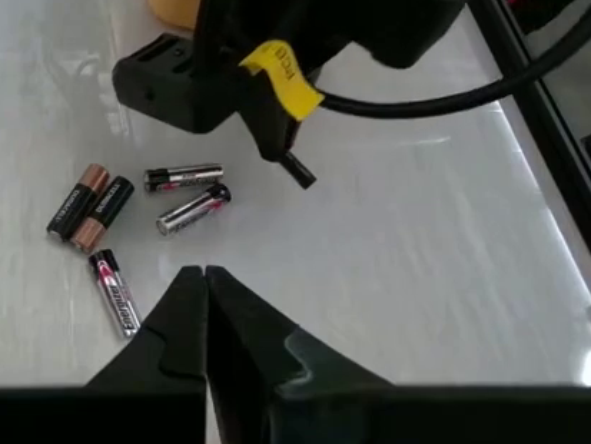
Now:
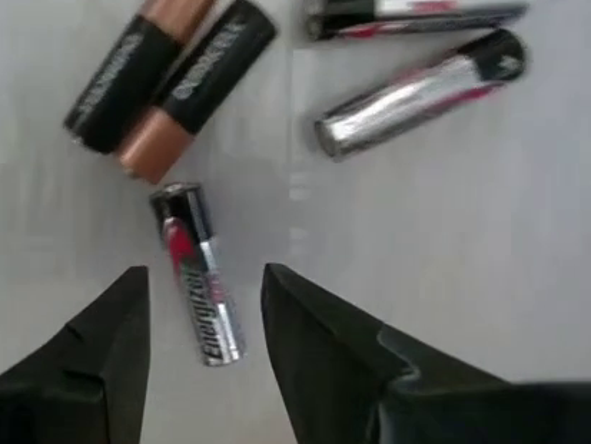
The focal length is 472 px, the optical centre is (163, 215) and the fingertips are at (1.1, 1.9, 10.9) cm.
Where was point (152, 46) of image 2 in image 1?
[84, 194]
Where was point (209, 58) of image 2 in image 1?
[109, 197]
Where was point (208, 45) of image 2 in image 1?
[108, 192]
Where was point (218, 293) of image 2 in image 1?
[126, 295]
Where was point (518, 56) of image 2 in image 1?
[226, 190]
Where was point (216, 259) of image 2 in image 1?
[123, 280]
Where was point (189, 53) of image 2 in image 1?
[100, 196]
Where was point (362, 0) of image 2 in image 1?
[162, 176]
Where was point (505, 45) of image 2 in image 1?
[220, 187]
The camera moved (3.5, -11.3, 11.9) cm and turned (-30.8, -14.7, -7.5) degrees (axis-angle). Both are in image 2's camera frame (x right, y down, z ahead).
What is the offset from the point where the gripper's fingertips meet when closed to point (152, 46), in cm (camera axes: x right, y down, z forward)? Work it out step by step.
In image 1: (84, 194)
Lens distortion: small
Without the rotation = (84, 194) rotated by (30.8, 14.7, 7.5) degrees = (229, -99)
Disparity in y = -99 - 46 = -145 px
Pixels from centre = -99 - 215 = -314 px
Depth = (focal length × move down - pixels from centre × move ahead) / disparity = (472 × (-11.3) - (-314) × 11.9) / (-145) = (-5333.6 - (-3736.6)) / (-145) = -1597 / (-145) = 11.0 cm
Right of the camera = (x - centre x) × depth / focal length = (152 - 163) × 11.0 / 472 = -0.3 cm
Down from the camera = (y - centre y) × depth / focal length = (46 - 215) × 11.0 / 472 = -3.9 cm
From the fingertips = (right, down, depth) - fingertips = (-0.3, -3.9, 11.0) - (1.1, 1.9, 10.9) = (-1.4, -5.8, 0.1) cm
Between the fingers? no
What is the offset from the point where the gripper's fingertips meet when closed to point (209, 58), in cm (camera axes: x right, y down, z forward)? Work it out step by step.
In image 1: (109, 197)
Lens distortion: small
Without the rotation = (109, 197) rotated by (30.8, 14.7, 7.5) degrees = (258, -93)
Disparity in y = -93 - 58 = -151 px
Pixels from centre = -93 - 215 = -308 px
Depth = (focal length × move down - pixels from centre × move ahead) / disparity = (472 × (-11.3) - (-308) × 11.9) / (-151) = (-5333.6 - (-3665.2)) / (-151) = -1668.4 / (-151) = 11.0 cm
Right of the camera = (x - centre x) × depth / focal length = (209 - 163) × 11.0 / 472 = 1.1 cm
Down from the camera = (y - centre y) × depth / focal length = (58 - 215) × 11.0 / 472 = -3.7 cm
From the fingertips = (right, down, depth) - fingertips = (1.1, -3.7, 11.0) - (1.1, 1.9, 10.9) = (0.0, -5.6, 0.1) cm
Between the fingers? no
